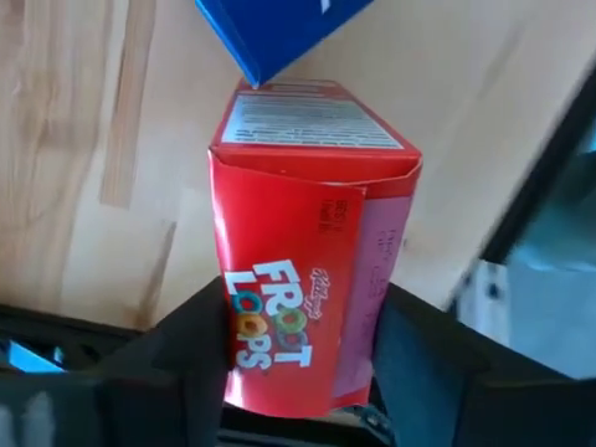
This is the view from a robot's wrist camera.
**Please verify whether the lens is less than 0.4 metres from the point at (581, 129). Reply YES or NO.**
YES.

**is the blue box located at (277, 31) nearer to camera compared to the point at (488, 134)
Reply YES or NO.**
YES.

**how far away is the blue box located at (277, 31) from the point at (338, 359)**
Roughly 0.078 metres.

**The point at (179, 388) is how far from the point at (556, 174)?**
Roughly 0.262 metres.

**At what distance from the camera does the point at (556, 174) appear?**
Roughly 0.249 metres.

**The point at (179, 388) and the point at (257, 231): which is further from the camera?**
The point at (257, 231).

